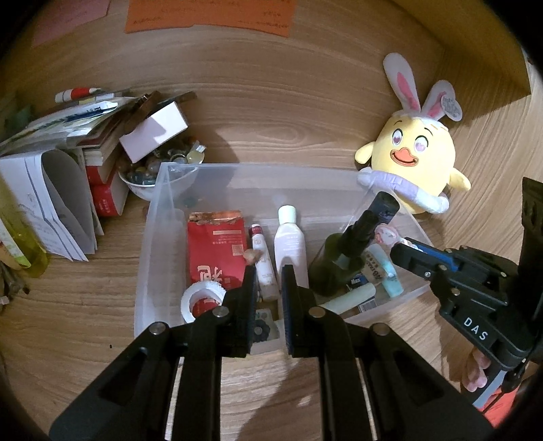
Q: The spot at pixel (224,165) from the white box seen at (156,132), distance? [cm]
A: My estimate is 8.4 centimeters.
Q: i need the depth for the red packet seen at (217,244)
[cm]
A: 18.3 centimeters, roughly.
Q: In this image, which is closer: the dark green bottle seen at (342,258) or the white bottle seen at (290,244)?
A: The dark green bottle, it seems.
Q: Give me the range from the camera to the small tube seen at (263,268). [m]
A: It's roughly 0.185 meters from the lens.
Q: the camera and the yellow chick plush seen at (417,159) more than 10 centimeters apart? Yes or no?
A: Yes
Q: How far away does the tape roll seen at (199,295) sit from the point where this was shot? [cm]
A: Roughly 14.3 centimeters.
